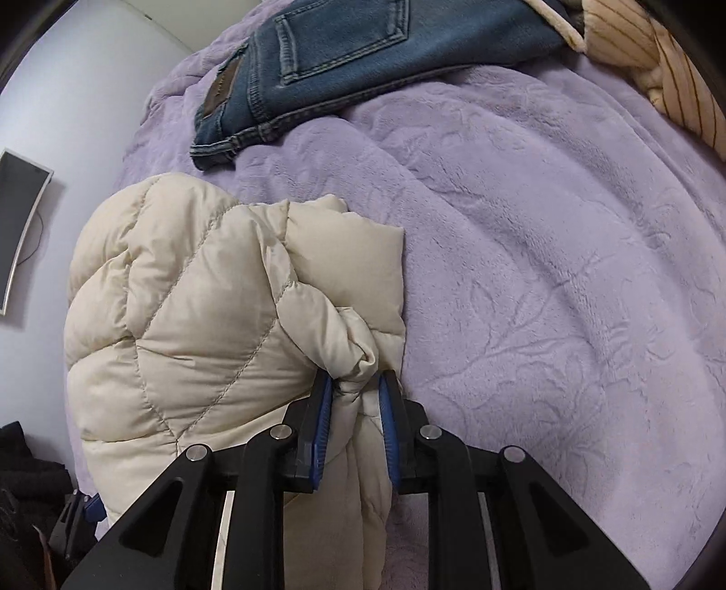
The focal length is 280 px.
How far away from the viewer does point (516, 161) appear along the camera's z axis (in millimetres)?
114

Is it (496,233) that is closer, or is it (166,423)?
(166,423)

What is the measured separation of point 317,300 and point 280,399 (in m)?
0.043

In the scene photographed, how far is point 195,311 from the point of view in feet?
0.309

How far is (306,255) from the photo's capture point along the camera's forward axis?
12.2 centimetres

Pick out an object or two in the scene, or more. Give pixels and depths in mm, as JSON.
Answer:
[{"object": "jacket", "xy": [191, 318], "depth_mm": 93}]

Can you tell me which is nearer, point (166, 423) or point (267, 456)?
point (267, 456)

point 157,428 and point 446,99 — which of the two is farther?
point 446,99

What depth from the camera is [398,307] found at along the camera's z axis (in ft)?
0.412

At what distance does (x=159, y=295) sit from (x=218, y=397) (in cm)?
4.9

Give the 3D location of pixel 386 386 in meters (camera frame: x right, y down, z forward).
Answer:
(0.012, 0.032, 0.106)

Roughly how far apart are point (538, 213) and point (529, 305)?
0.153 ft

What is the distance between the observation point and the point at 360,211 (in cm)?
14.1

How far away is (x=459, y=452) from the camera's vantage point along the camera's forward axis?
2.62 inches

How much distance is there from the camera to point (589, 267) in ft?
0.302

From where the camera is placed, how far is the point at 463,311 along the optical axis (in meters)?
0.109

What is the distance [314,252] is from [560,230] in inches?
4.59

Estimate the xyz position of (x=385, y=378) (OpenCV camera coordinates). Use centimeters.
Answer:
(1.2, 3.0, 11.0)
